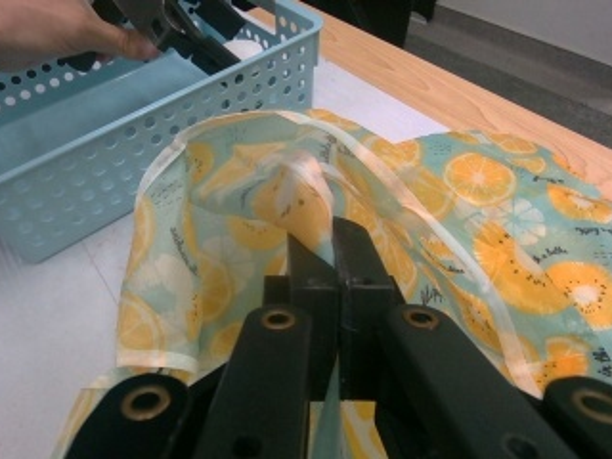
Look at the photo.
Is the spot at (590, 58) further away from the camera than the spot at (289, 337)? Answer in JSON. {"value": true}
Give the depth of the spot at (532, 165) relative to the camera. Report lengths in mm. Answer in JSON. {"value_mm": 333}
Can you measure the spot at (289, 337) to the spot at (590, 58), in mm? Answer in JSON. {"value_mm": 1765}
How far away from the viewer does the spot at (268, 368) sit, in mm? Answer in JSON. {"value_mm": 60}
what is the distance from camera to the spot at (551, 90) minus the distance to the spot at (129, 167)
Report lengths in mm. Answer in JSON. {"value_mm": 1155}
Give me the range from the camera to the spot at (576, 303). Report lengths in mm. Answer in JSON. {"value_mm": 247}
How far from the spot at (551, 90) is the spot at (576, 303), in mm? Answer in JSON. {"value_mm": 1471}
